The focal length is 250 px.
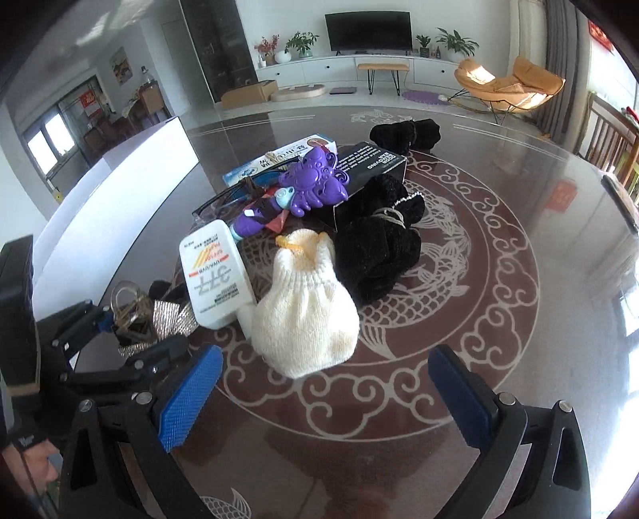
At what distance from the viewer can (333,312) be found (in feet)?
0.47

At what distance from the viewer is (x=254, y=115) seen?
0.48 m

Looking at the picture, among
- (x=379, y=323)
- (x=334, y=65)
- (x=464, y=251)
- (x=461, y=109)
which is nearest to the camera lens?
(x=379, y=323)

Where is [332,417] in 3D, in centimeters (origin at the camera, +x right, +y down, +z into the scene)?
(0.6, 9.6, 14.3)

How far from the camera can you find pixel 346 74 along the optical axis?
1.93 m

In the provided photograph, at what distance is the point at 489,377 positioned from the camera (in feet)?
0.45

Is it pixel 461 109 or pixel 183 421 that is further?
pixel 461 109

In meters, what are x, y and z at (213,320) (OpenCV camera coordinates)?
(-0.079, 0.034, 0.163)

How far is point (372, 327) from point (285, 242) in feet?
0.30

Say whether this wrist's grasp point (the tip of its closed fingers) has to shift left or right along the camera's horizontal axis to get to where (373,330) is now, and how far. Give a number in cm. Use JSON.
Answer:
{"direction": "right", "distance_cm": 3.5}

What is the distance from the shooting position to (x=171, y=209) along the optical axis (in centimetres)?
30.2

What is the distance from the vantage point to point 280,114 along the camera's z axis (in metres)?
0.45

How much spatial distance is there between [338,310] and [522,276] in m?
0.18

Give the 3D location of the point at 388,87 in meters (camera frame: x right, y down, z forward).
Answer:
(0.655, -1.868, 1.891)

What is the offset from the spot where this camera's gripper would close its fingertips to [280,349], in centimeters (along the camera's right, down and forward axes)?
(-2.7, 1.0, 1.4)

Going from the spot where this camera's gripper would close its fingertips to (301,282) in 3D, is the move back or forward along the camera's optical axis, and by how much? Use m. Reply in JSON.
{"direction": "forward", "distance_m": 0.019}

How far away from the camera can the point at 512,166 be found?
0.26 meters

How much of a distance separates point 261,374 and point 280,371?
2.7cm

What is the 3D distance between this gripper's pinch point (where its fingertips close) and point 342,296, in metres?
0.03

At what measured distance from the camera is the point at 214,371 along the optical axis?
0.10 meters

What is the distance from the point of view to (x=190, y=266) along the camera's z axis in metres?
0.18

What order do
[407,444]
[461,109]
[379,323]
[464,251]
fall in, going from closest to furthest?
[407,444] → [379,323] → [464,251] → [461,109]

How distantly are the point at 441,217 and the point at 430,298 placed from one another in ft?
0.31

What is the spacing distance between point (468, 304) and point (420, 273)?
0.05 meters

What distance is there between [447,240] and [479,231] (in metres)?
0.04

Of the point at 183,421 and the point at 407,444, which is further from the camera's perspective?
the point at 407,444

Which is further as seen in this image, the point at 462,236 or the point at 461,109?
the point at 461,109
